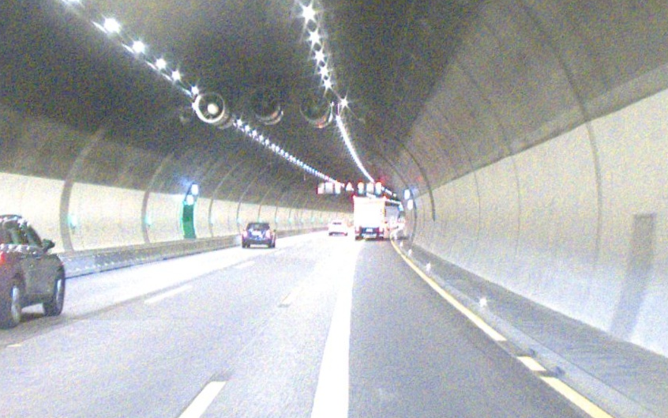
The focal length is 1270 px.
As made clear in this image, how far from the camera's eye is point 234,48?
51.9m

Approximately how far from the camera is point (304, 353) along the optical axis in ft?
50.9

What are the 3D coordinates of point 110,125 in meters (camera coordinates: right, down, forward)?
(-9.90, -3.54, 56.92)

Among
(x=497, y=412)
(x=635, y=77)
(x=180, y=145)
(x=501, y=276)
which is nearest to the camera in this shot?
(x=497, y=412)

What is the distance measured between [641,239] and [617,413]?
662 centimetres

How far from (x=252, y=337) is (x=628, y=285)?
520 cm

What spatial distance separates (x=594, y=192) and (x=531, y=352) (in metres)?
5.28

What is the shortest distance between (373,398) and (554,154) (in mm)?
13121

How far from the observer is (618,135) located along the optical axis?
18.1 m

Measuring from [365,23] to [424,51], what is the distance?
11.4 ft

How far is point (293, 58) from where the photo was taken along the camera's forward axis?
175ft

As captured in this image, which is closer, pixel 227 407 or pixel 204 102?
pixel 227 407

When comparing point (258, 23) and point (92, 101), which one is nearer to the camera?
point (258, 23)

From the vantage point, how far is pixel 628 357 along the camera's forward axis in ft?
46.1

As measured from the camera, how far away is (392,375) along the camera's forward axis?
522 inches

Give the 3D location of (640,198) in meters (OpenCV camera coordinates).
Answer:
(4.14, -0.14, 17.06)

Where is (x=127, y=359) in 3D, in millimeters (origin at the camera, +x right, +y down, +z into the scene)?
(-2353, 1643, 14671)

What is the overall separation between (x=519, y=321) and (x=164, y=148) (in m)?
55.3

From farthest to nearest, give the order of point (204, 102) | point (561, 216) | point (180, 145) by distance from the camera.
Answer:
1. point (180, 145)
2. point (204, 102)
3. point (561, 216)

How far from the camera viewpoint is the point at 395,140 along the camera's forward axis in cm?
6806

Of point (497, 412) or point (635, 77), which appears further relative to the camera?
point (635, 77)

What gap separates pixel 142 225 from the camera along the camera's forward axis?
75.9 m

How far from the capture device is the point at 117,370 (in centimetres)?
1349
